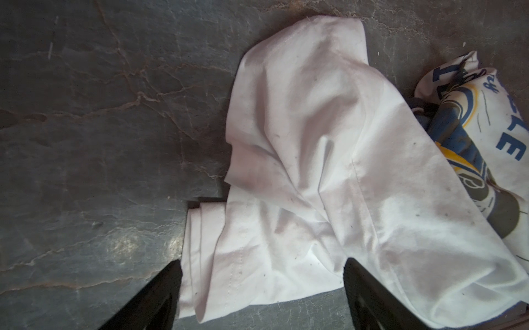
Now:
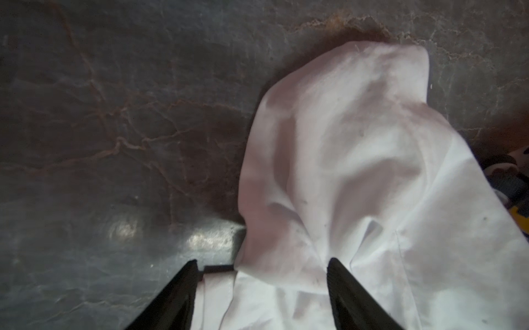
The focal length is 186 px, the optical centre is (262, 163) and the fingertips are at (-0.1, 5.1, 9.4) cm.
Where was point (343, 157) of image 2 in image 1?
[304, 100]
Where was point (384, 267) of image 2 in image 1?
[345, 191]
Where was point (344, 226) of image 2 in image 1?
[308, 152]
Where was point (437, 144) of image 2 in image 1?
[371, 85]
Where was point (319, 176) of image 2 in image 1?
[288, 117]
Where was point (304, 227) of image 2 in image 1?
[279, 159]
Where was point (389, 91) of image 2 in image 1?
[332, 46]
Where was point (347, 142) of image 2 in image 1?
[306, 86]
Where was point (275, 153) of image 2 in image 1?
[253, 103]
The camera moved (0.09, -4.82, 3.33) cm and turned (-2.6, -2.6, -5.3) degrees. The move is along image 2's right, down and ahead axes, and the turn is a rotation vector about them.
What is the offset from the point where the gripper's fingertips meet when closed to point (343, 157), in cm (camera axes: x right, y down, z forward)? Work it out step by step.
In image 1: (304, 100)
Lens distortion: small
Corrected for the turn = (304, 100) rotated by (2.6, 2.6, 5.3) degrees = (320, 94)
Disparity in y = 94 - 157 = -63 px
Pixels from centre = 94 - 163 = -69 px
Depth = (focal length × move down - pixels from centre × move ahead) / disparity = (186 × (-4.82) - (-69) × 3.33) / (-63) = (-896.52 - (-229.77)) / (-63) = -666.75 / (-63) = 10.6 cm
Right of the camera = (x - centre x) × depth / focal length = (343 - 262) × 10.6 / 186 = 4.6 cm
Down from the camera = (y - centre y) × depth / focal length = (157 - 163) × 10.6 / 186 = -0.3 cm
Offset = (right, down, depth) - fingertips = (4.6, -0.3, 10.6) - (-0.1, 5.1, 9.4) = (4.7, -5.4, 1.2) cm
Between the fingers? no
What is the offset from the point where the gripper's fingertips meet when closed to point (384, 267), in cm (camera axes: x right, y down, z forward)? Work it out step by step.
In image 1: (345, 191)
Lens distortion: small
Corrected for the turn = (345, 191) rotated by (2.6, 2.6, 5.3) degrees = (352, 191)
Disparity in y = 191 - 267 = -76 px
Pixels from centre = 191 - 163 = 28 px
Depth = (focal length × move down - pixels from centre × move ahead) / disparity = (186 × (-4.82) - 28 × 3.33) / (-76) = (-896.52 - 93.24) / (-76) = -989.76 / (-76) = 13.0 cm
Right of the camera ≈ 8.6 cm
Down from the camera ≈ 6.8 cm
Offset = (right, down, depth) - fingertips = (8.6, 6.8, 13.0) - (-0.1, 5.1, 9.4) = (8.7, 1.7, 3.6) cm
Between the fingers? no
